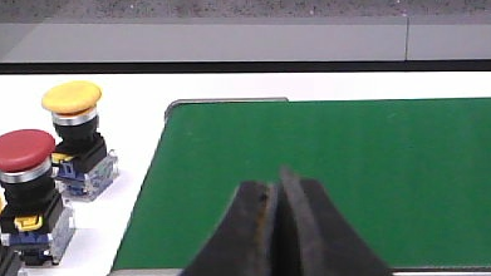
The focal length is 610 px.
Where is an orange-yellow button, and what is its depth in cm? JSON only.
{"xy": [77, 95], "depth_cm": 40.2}
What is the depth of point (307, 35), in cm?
58.7
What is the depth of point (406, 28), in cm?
57.8
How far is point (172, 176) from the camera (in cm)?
33.1
